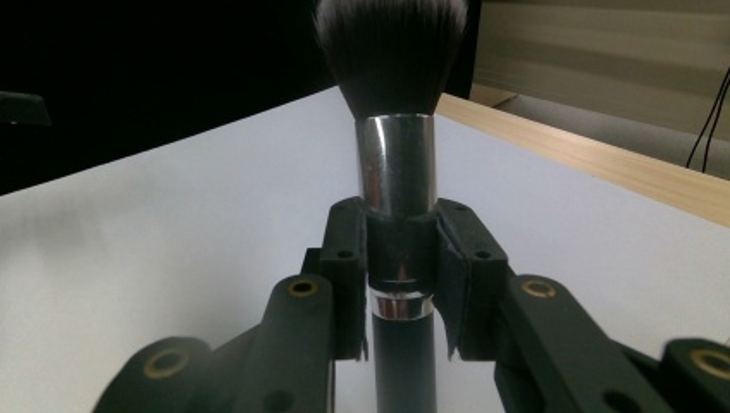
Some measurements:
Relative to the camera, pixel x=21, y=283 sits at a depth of 29.3 cm.
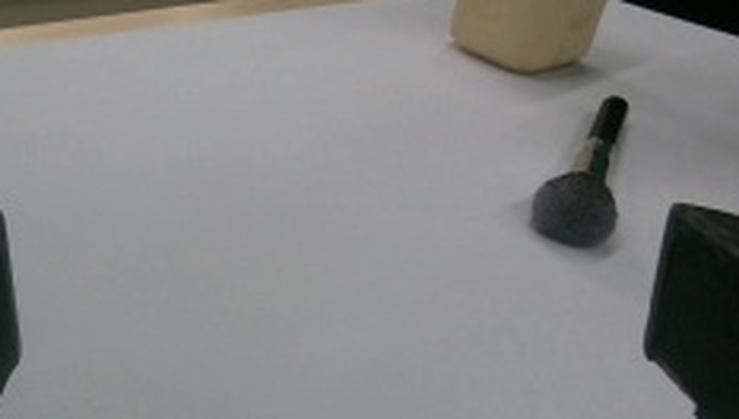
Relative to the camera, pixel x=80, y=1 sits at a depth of 151.3 cm.
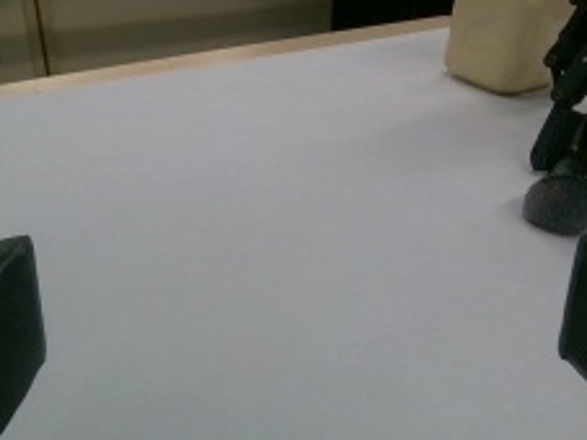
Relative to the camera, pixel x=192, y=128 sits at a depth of 38.7 cm.
